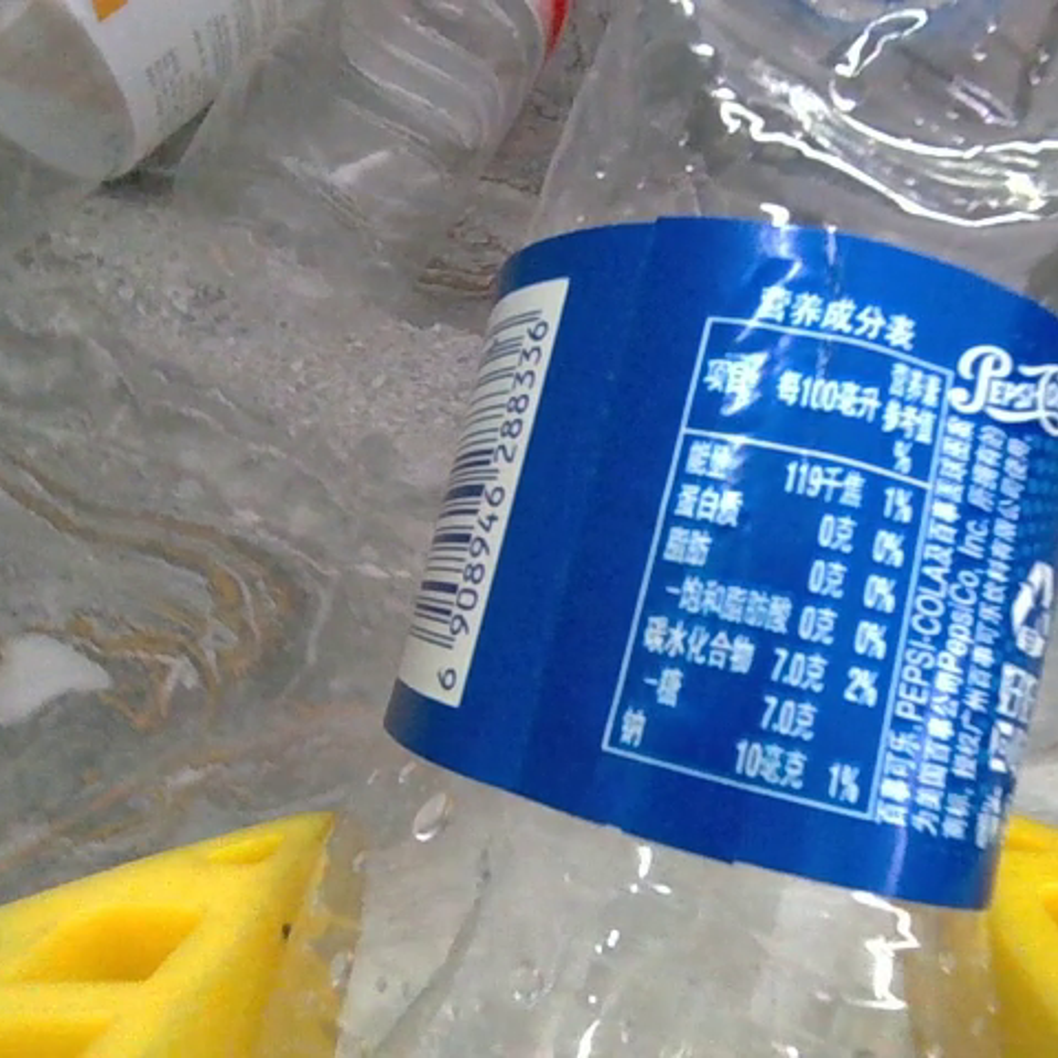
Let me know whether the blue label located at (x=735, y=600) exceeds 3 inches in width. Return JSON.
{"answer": false}
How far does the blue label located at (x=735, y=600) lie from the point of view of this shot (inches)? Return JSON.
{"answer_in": 2.2}
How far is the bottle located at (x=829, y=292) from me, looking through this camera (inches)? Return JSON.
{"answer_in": 2.3}
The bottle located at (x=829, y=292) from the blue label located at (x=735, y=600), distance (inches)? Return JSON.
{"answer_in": 0.9}
